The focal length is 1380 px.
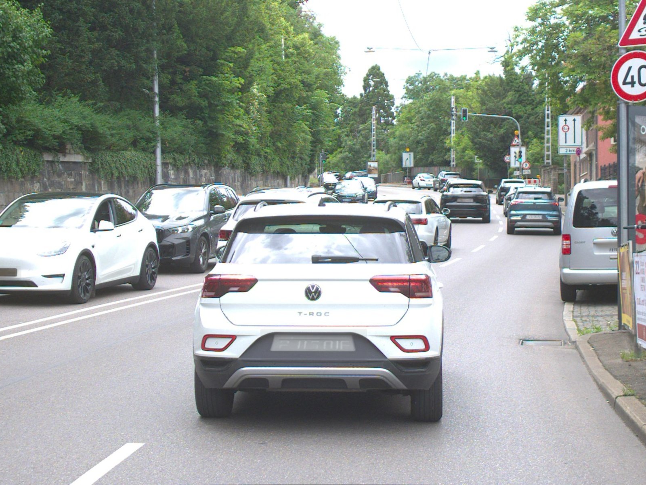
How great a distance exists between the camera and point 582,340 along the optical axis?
53.8 feet

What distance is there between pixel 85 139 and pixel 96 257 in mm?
17767

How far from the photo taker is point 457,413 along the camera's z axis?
10.5 m

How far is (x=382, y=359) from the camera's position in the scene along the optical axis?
8.69m

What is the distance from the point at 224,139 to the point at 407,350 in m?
43.0

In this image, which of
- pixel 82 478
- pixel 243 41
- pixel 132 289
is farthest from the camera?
pixel 243 41

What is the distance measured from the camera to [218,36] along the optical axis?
160 ft

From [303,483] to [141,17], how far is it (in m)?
34.2

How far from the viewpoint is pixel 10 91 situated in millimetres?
33479

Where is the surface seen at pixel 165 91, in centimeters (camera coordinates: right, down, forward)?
(-502, -477, 4399)

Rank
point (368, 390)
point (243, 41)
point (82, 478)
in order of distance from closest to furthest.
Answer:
point (82, 478)
point (368, 390)
point (243, 41)

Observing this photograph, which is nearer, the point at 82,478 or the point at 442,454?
the point at 82,478

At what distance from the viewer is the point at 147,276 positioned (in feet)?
73.3

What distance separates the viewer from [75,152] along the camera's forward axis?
37.1 meters

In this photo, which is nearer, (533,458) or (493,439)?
(533,458)

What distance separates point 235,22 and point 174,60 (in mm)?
4643

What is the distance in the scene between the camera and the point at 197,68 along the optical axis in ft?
156

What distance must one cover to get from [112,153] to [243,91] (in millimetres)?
13546

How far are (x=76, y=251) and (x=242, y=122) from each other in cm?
3207

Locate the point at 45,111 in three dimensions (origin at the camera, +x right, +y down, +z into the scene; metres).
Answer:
(-6.96, -3.25, 34.57)

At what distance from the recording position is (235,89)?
5036 centimetres

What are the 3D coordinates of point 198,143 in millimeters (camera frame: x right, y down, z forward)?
(-4341, -3421, 47960)

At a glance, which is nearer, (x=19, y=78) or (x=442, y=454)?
(x=442, y=454)
